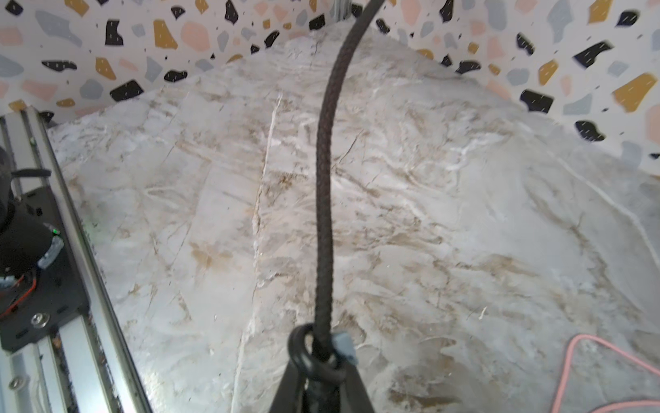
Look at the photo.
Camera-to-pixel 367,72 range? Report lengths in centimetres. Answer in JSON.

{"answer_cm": 58.3}

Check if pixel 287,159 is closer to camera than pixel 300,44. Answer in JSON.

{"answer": true}

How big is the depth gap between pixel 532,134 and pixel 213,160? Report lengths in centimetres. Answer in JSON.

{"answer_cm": 8.1}

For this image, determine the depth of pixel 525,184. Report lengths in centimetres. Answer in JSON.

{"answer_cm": 42.2}

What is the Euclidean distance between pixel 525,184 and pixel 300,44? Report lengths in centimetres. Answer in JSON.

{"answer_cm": 53.0}

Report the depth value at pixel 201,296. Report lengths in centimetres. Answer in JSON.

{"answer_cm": 29.6}

